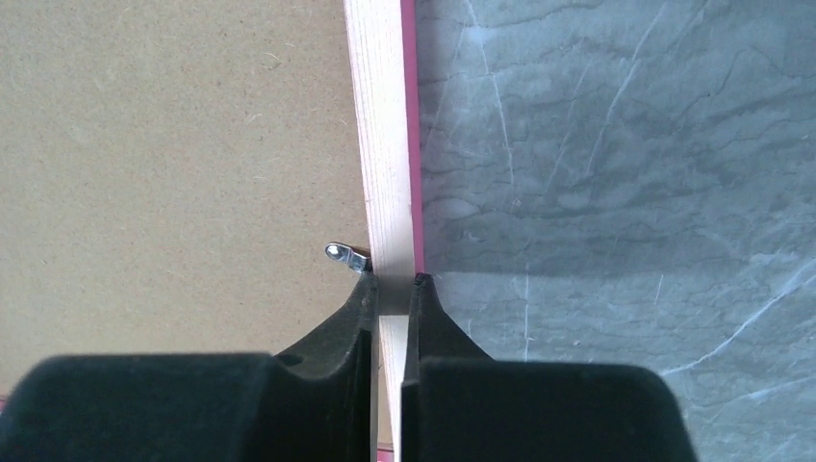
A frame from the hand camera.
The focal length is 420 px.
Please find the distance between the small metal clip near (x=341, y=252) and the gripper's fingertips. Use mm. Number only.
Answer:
27
